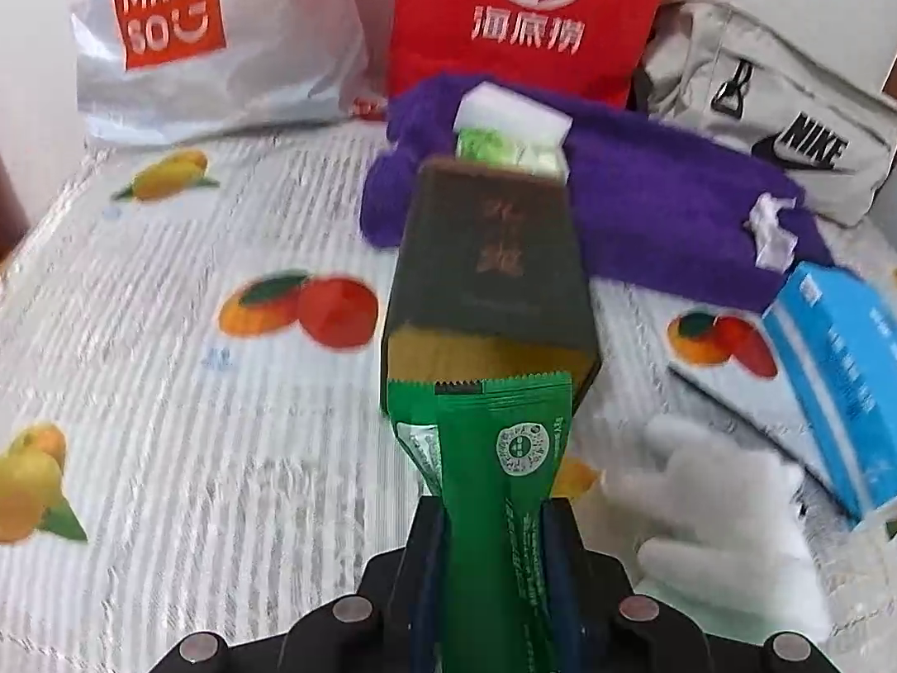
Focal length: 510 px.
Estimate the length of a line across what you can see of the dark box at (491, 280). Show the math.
Real size ≈ 7.6 cm
Endpoints: (393, 282), (586, 280)
Size in the image = √((586 − 393)² + (282 − 280)²) = 193 px
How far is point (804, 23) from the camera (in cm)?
44.1
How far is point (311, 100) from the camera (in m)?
0.33
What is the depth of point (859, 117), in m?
0.40
